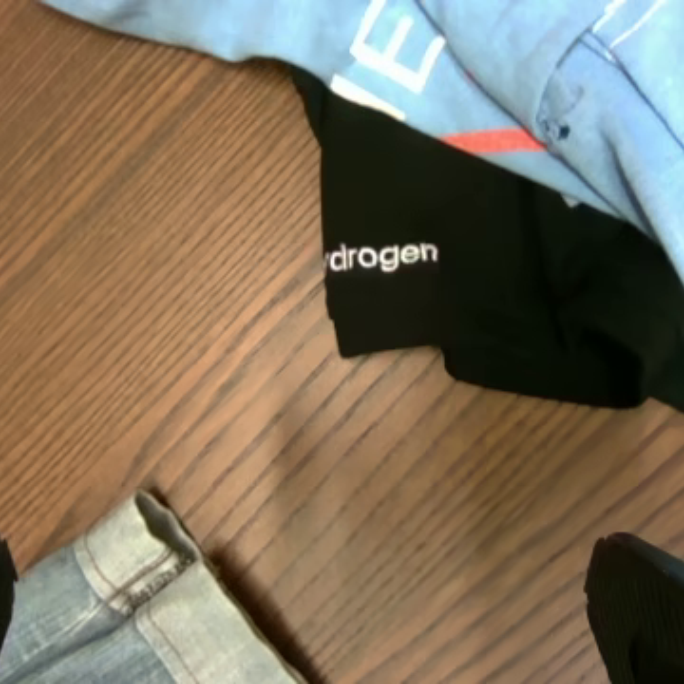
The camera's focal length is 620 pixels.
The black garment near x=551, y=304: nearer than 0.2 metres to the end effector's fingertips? Yes.
